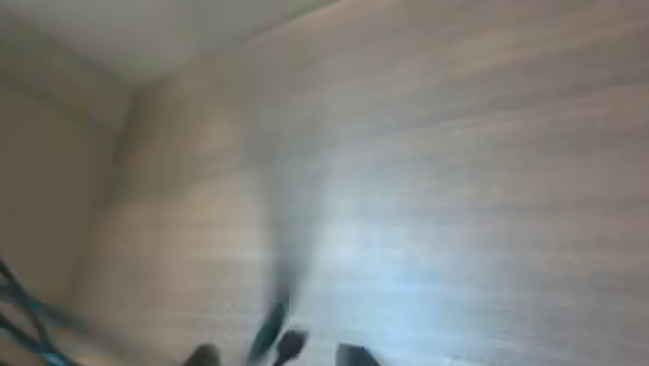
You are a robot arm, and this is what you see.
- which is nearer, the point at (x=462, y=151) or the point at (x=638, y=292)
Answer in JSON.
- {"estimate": "point at (x=638, y=292)"}
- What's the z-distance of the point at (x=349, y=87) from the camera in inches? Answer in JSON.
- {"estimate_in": 25.4}
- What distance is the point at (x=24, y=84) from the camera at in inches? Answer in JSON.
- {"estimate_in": 35.4}
